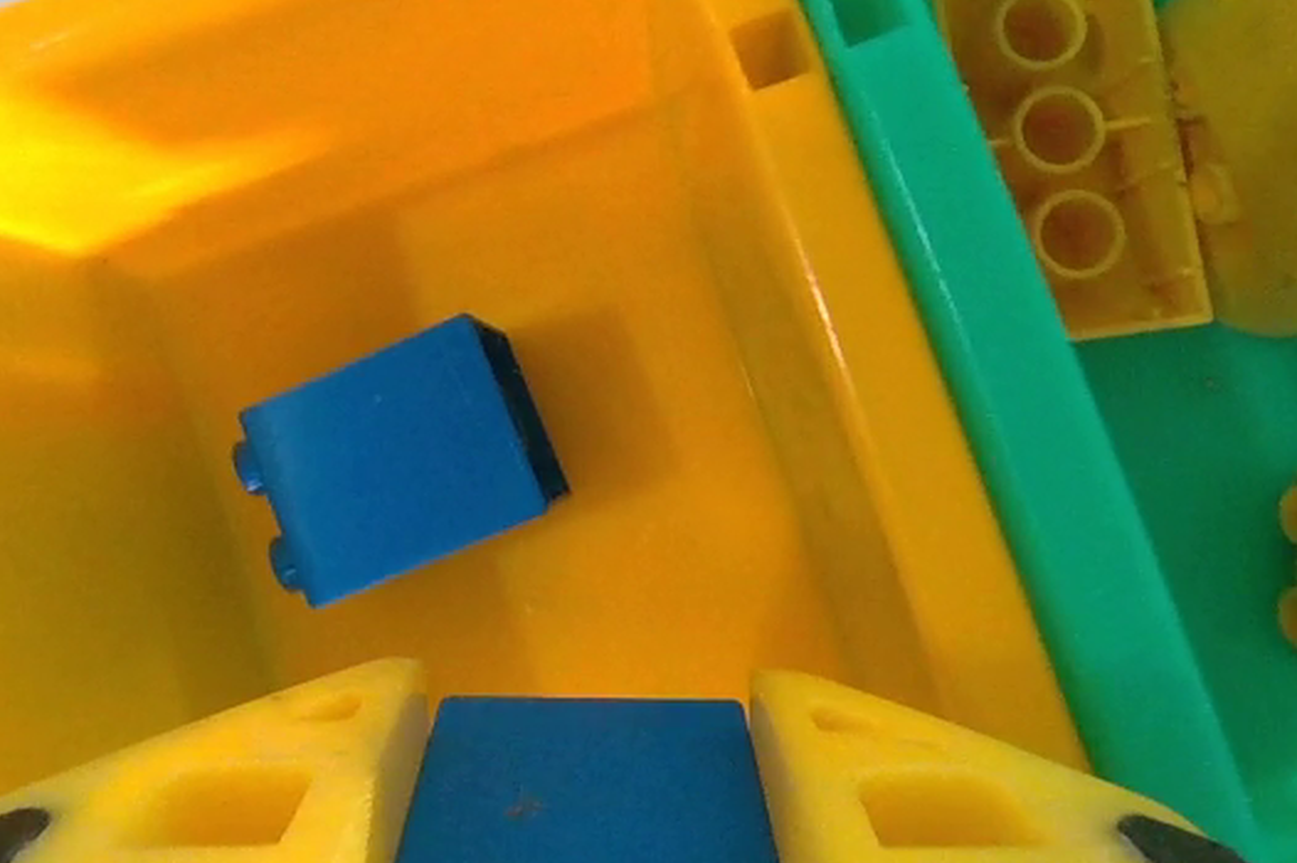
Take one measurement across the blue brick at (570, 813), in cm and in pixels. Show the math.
Physical size: about 2.8 cm
Edge pixels: (410, 813), (765, 813)
Size in the image = 765 - 410 = 355 px
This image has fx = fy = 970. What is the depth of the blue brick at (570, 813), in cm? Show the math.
Depth = focal length * physical size / size in the image = 970 * 2.8 / 355 = 7.7 cm
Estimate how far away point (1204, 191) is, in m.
0.14
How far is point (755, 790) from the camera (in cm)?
7.9
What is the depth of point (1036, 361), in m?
0.09
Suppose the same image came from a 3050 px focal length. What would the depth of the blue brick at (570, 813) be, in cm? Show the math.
Depth = focal length * physical size / size in the image = 3050 * 2.8 / 355 = 24.1 cm
